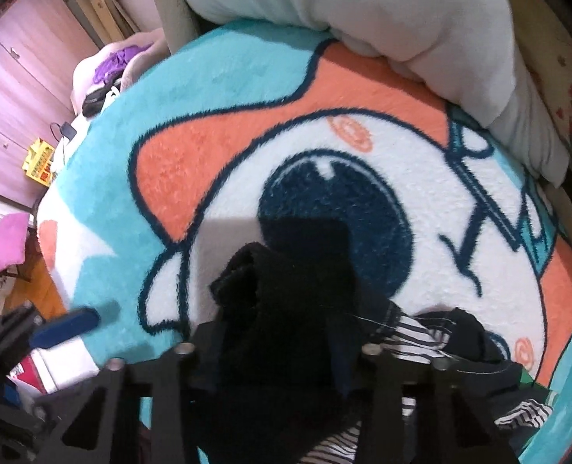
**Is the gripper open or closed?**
It looks open.

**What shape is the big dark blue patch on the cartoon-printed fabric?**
It is roughly round, like a large cartoon eye.

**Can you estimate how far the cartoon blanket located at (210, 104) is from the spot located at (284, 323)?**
about 16.4 cm

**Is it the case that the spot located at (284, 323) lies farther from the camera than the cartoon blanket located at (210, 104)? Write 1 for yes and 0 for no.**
0

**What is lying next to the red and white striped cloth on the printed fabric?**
The striped cloth is black and white, not red; dark cloth lies beside it.

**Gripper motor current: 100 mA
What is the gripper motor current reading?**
100 mA

